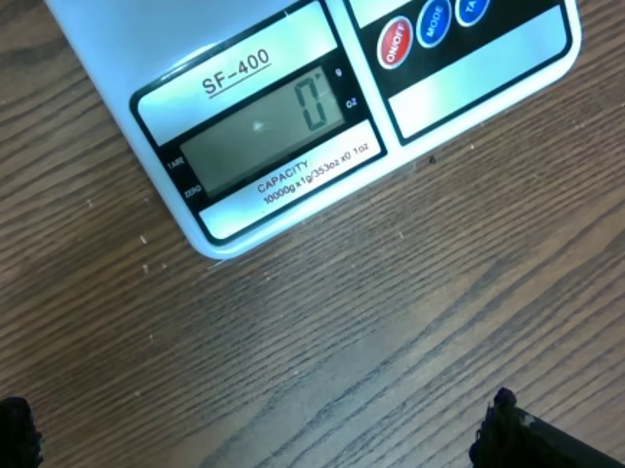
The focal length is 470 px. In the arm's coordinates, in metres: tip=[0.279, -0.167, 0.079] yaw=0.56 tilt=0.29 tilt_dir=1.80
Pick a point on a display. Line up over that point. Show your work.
Display: at (251, 141)
Where the gripper would land: (242, 305)
Gap right in the image ~ 0.002 m
Gap up in the image ~ 0.061 m
Image right, in the arm's axes = (cos(yaw), sin(yaw)) = (cos(0.56), sin(0.56)) = (0.847, 0.531)
Image up, in the arm's axes = (-sin(yaw), cos(yaw)) = (-0.531, 0.847)
Move = gap right * image right + gap up * image up = 0.002 * (0.847, 0.531) + 0.061 * (-0.531, 0.847) = (-0.031, 0.053) m
Target = tip + move = (0.279, -0.167) + (-0.031, 0.053) = (0.248, -0.114) m
Length of the move = sqrt((-0.031)**2 + 0.053**2) = 0.061 m
Lined up before moving (within 0.02 m)? 0.061 >= 0.02, so no
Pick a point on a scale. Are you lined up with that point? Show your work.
Scale: at (280, 98)
Where the gripper would land: (242, 305)
Gap right in the image ~ 0.011 m
Gap up in the image ~ 0.074 m
Image right, in the arm's axes = (cos(yaw), sin(yaw)) = (cos(0.56), sin(0.56)) = (0.847, 0.531)
Image up, in the arm's axes = (-sin(yaw), cos(yaw)) = (-0.531, 0.847)
Move = gap right * image right + gap up * image up = 0.011 * (0.847, 0.531) + 0.074 * (-0.531, 0.847) = (-0.030, 0.069) m
Target = tip + move = (0.279, -0.167) + (-0.030, 0.069) = (0.249, -0.098) m
Length of the move = sqrt((-0.030)**2 + 0.069**2) = 0.075 m
Lined up (within 0.02 m)? 0.075 >= 0.02, so no
